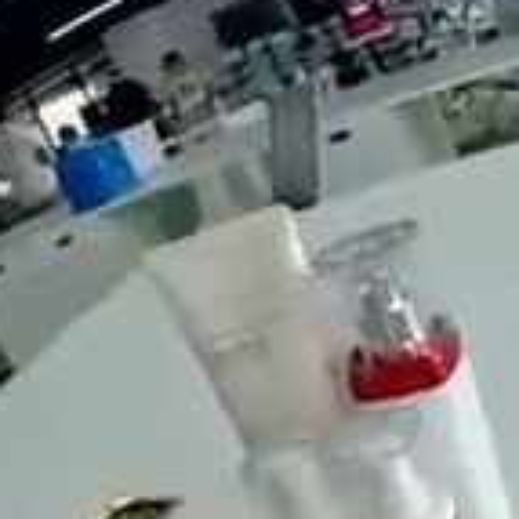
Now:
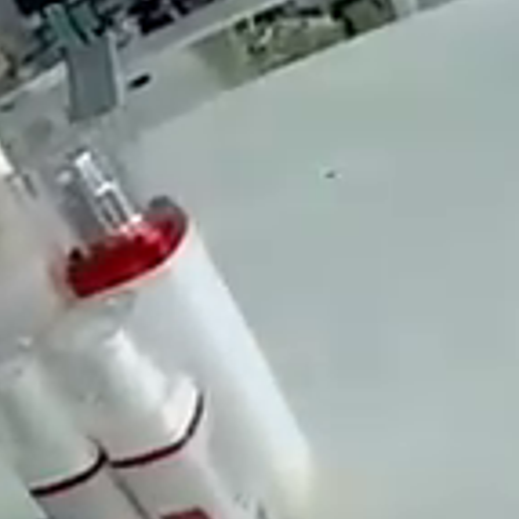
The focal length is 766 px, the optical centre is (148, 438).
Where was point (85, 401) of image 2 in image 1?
[352, 502]
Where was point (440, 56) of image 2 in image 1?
out of view
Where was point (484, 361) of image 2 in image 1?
out of view
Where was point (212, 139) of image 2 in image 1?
[422, 216]
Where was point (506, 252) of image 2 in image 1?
out of view
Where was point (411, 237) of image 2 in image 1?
out of view
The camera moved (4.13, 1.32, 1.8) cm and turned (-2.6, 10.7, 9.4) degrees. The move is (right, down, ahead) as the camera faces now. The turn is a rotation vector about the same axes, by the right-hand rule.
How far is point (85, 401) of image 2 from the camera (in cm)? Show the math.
Same point in image 1: (352, 502)
Lens distortion: too large to triangulate
Estimated depth ≈ 21.9 cm
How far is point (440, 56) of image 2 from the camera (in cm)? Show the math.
Same point in image 1: out of view, so can't triangulate
Estimated depth ≈ 70.4 cm
